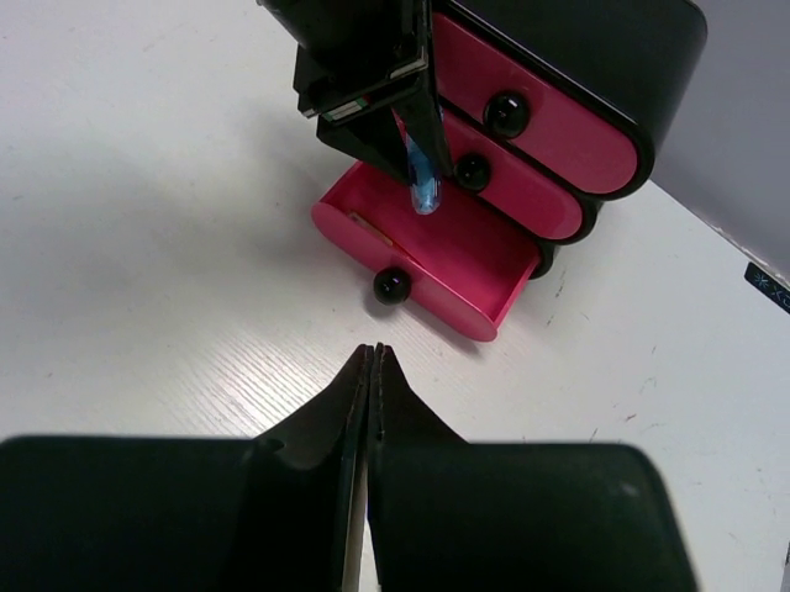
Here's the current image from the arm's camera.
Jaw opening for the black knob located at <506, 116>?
0.027 m

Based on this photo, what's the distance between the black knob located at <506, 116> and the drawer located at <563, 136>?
0.041 m

